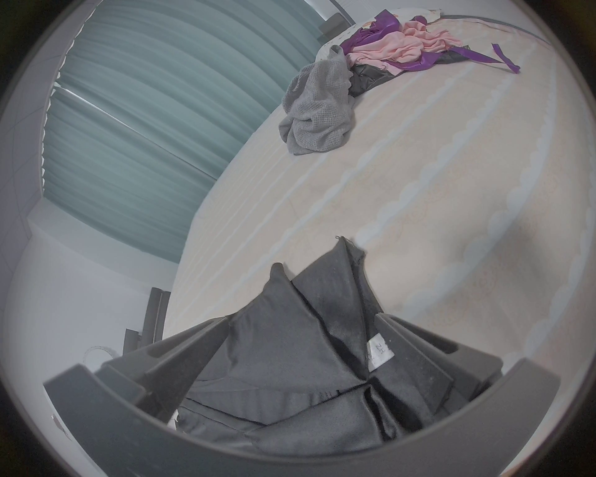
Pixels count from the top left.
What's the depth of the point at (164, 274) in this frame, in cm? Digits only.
188.2
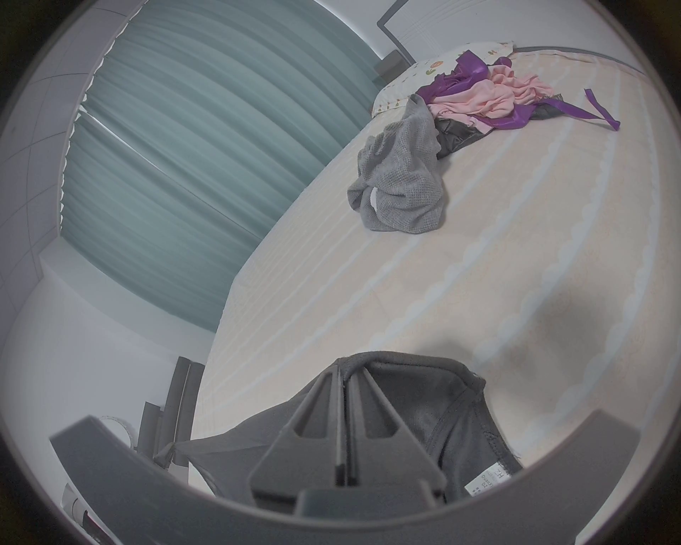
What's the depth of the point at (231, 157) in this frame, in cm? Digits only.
109.7
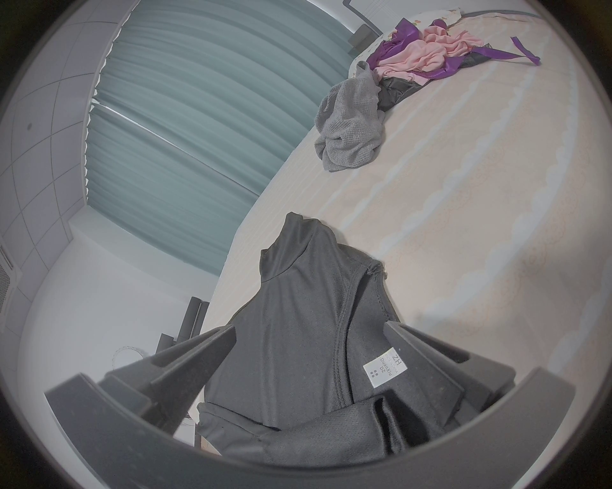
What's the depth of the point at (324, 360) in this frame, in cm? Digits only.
13.8
